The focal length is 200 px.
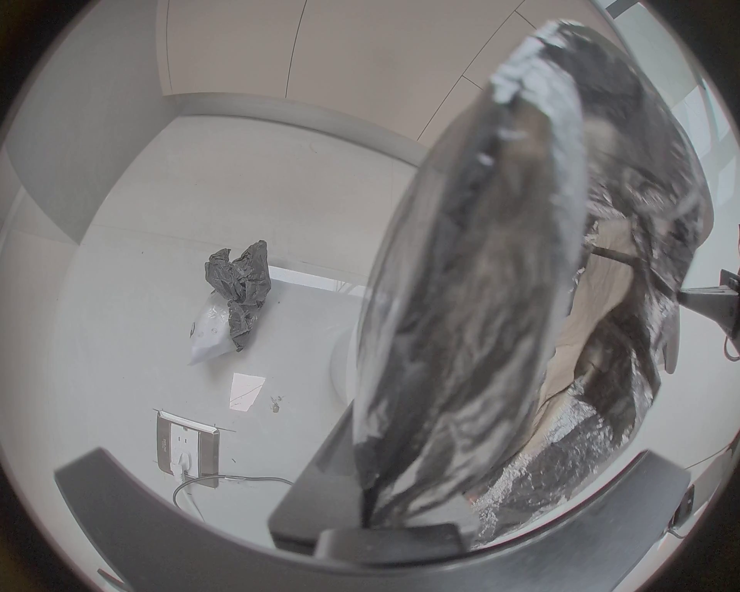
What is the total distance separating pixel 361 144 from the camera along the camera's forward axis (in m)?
0.550

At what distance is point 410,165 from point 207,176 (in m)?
0.608

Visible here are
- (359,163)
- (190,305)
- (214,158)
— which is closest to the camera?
(190,305)

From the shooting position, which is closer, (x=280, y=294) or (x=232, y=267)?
(x=232, y=267)

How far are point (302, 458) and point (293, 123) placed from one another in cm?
84.4

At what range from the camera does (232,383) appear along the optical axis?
268 millimetres

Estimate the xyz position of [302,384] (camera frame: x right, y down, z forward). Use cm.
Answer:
(-11.4, 14.8, 31.1)

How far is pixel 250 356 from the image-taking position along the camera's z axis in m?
0.293

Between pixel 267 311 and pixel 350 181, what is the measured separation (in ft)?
1.276

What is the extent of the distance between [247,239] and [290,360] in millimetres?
247

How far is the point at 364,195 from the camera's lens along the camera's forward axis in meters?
0.485

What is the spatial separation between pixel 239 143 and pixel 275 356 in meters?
0.559

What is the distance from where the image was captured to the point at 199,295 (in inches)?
11.23

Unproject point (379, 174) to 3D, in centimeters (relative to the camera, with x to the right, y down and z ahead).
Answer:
(2.8, -35.9, 53.1)

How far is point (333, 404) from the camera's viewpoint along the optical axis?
31.9 cm

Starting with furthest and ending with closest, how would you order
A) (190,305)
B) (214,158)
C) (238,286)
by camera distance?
1. (214,158)
2. (190,305)
3. (238,286)

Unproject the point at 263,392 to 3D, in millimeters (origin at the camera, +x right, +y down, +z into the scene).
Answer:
(-173, 158, 283)

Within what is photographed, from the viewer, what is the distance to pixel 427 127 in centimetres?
42.9

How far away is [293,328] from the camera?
0.334 m

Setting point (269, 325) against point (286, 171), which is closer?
point (269, 325)

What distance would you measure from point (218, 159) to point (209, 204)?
0.156 meters

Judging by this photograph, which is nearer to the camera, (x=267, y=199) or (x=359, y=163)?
(x=267, y=199)

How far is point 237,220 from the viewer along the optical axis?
0.348 m
